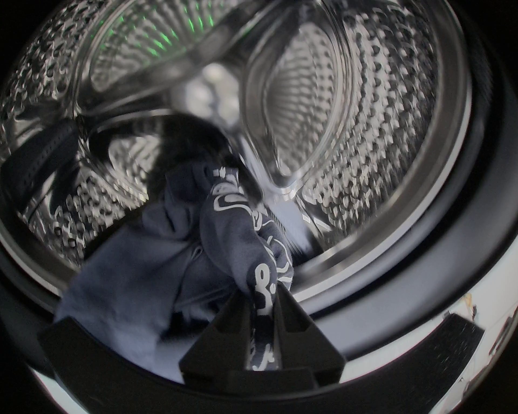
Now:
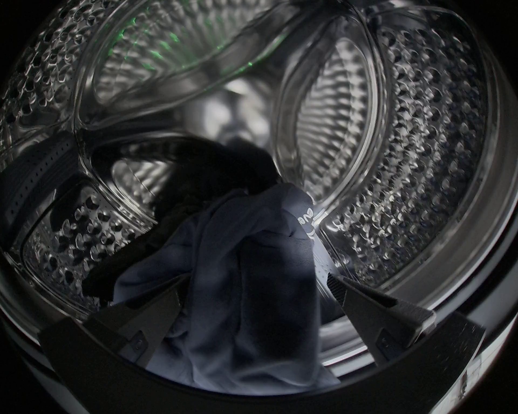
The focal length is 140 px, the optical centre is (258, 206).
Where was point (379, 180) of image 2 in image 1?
[345, 148]
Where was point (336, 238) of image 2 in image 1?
[311, 202]
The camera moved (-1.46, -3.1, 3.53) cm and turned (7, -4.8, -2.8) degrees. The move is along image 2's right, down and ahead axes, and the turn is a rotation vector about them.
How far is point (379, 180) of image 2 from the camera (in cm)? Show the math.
In image 1: (345, 148)
Lens distortion: too large to triangulate
Estimated depth ≈ 19.5 cm
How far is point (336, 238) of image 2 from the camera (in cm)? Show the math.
In image 1: (311, 202)
Lens distortion: too large to triangulate
Estimated depth ≈ 25.5 cm
